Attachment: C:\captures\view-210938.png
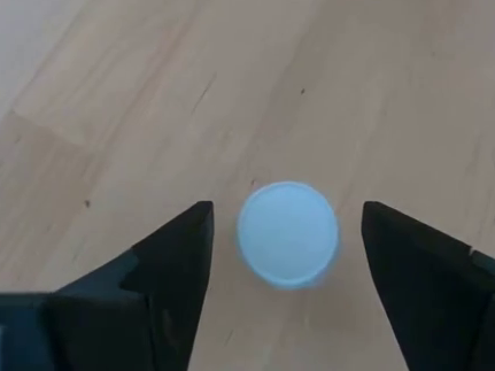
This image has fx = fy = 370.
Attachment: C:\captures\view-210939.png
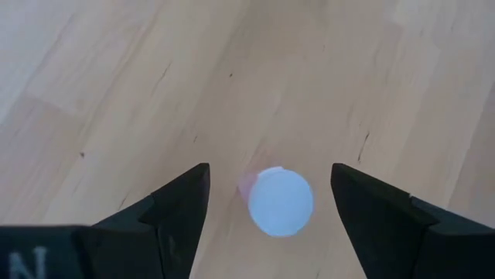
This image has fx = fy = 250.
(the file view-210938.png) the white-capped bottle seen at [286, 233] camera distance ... 9 centimeters
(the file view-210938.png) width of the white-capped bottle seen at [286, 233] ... 3 centimeters
